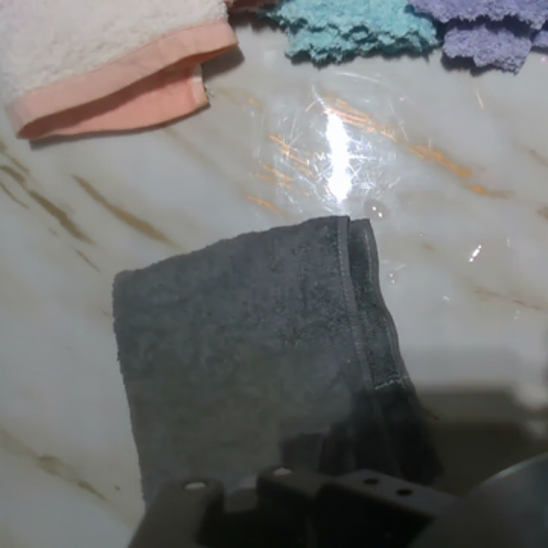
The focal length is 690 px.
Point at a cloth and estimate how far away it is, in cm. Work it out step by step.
Position in the image: (267, 381)
Opposite edges: (127, 394), (396, 346)
Apparent span = √((396 - 127)² + (394 - 346)²) = 273 px
Physical span ≈ 16.0 cm
Depth = focal length · physical span / apparent span = 690 · 16.0 / 273 = 40.4 cm
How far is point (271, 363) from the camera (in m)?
0.392
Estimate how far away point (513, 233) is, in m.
0.428
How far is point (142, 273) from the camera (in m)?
0.392
